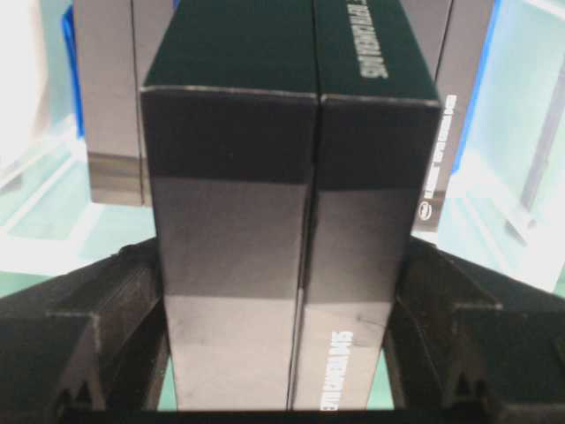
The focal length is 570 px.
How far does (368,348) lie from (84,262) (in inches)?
8.98

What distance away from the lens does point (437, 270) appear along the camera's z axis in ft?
0.37

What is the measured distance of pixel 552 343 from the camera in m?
0.08

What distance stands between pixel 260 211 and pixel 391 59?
0.04m

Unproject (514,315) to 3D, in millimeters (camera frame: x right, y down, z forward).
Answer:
(37, 15, 90)

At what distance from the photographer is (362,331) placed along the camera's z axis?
0.442 ft

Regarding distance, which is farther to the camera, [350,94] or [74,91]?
[74,91]

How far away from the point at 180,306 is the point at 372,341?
46 mm

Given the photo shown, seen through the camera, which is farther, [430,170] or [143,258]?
[430,170]

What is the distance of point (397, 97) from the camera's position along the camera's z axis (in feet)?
0.32

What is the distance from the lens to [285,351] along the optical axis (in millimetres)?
139

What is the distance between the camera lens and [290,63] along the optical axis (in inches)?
4.17

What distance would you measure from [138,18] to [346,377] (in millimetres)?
225

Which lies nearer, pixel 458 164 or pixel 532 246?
pixel 532 246

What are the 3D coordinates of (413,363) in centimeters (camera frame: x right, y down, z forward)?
(2.9, 3.1, 12.2)

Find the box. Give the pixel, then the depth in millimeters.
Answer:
[291, 222], 113 millimeters

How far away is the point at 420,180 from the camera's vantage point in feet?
0.36

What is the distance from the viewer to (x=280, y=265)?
0.12m
